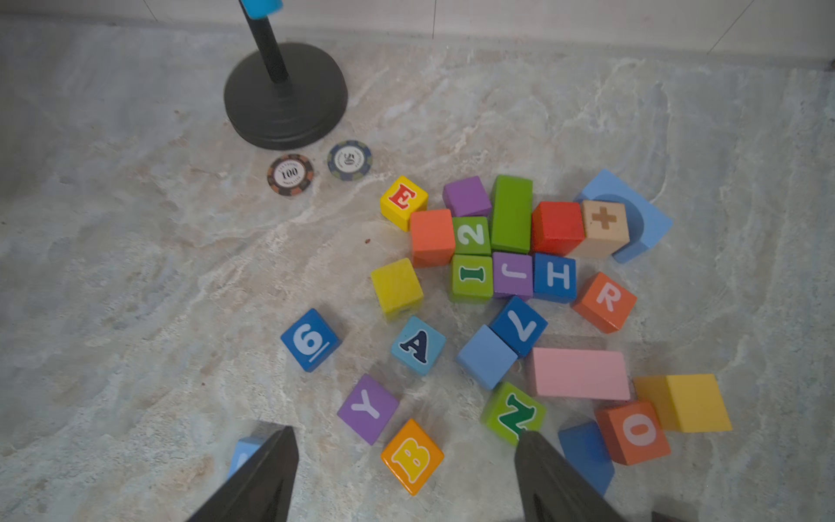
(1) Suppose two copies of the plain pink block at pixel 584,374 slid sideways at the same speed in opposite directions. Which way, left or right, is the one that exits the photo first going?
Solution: Right
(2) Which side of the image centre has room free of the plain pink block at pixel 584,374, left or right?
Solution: Left
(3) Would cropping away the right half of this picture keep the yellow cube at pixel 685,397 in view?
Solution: No
